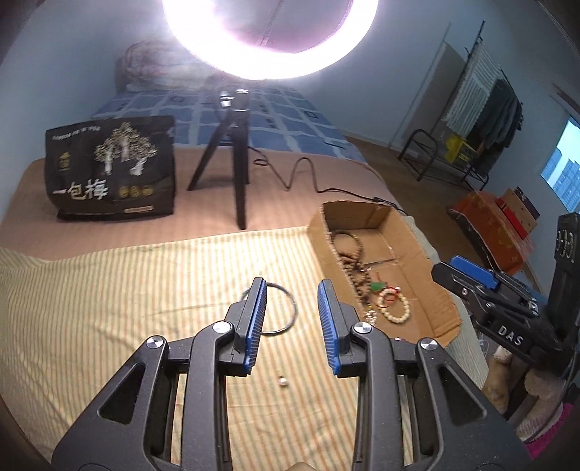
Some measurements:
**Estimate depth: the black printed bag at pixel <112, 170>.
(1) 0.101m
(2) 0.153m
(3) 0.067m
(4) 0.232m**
(4)

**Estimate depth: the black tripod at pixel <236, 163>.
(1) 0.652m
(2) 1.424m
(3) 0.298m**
(3)

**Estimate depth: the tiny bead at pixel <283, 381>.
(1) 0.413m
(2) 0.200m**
(2)

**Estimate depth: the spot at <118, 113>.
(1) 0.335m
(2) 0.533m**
(2)

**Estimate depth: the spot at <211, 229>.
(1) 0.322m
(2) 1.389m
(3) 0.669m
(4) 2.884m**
(1)

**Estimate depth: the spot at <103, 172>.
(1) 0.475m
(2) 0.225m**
(2)

